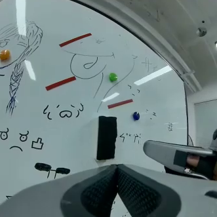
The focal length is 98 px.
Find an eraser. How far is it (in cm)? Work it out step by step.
Location: (106, 137)
Opposite edges: (106, 159), (108, 116)
Apparent size = sqrt((108 - 106)**2 + (159 - 116)**2) = 43 px
True size ~ 12.1 cm
Depth = focal length * true size / apparent size = 98 * 12.1 / 43 = 27.6 cm
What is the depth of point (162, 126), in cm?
42.9
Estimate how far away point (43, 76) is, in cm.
20.0
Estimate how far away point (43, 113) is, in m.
0.195
